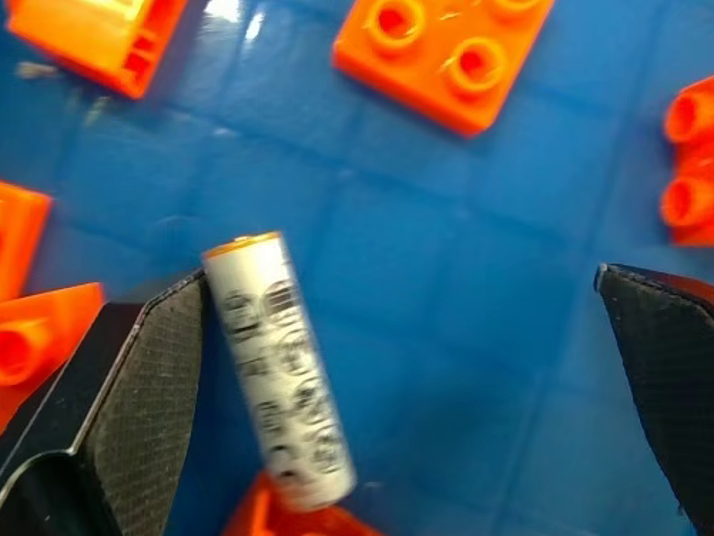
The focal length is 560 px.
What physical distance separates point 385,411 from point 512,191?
50 millimetres

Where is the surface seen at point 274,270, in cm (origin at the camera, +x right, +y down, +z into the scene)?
(-1.3, 0.0, 9.0)

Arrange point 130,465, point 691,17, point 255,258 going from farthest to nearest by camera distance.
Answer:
point 691,17 → point 255,258 → point 130,465

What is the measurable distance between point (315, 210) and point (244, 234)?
0.014 meters

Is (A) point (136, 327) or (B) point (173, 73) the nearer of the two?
(A) point (136, 327)

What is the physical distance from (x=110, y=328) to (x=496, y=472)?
3.16 inches

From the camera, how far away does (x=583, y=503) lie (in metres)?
0.116

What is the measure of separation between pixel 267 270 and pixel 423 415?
0.147ft

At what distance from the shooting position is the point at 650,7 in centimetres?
11.9

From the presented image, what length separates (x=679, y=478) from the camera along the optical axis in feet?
0.263

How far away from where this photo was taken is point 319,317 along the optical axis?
0.353ft

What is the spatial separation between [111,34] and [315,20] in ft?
0.127

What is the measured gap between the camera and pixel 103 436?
0.191 feet

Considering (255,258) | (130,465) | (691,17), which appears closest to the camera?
(130,465)

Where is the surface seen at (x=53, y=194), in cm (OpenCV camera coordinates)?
(-5.5, -1.3, 9.7)

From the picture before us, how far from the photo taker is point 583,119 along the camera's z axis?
11.6 cm

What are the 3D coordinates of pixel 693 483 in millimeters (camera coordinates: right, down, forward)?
(44, 28, 77)

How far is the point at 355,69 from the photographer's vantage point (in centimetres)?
10.4

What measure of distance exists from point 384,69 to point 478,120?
20mm

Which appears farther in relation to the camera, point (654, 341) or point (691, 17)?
point (691, 17)

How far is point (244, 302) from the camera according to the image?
0.089 m

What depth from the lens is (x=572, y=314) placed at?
0.116 meters

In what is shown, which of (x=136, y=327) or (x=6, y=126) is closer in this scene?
(x=136, y=327)
